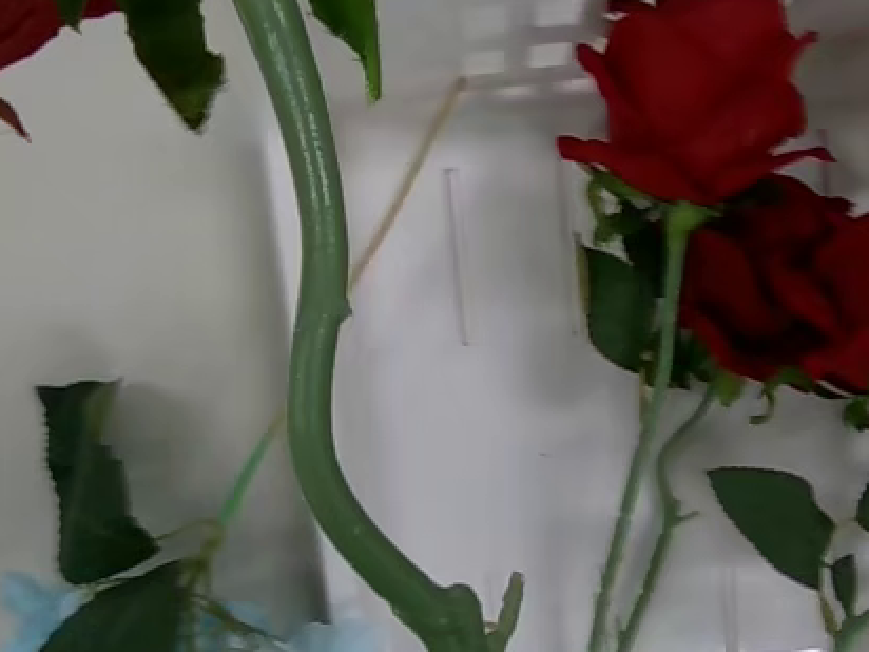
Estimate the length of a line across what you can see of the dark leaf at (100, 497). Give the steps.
Real span ≈ 8.5 cm
Edge pixels: (87, 383), (110, 574)
Apparent span = √((110 − 87)² + (574 − 383)²) = 192 px
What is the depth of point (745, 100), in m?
0.248
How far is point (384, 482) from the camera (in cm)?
36.7
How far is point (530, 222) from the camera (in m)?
0.348
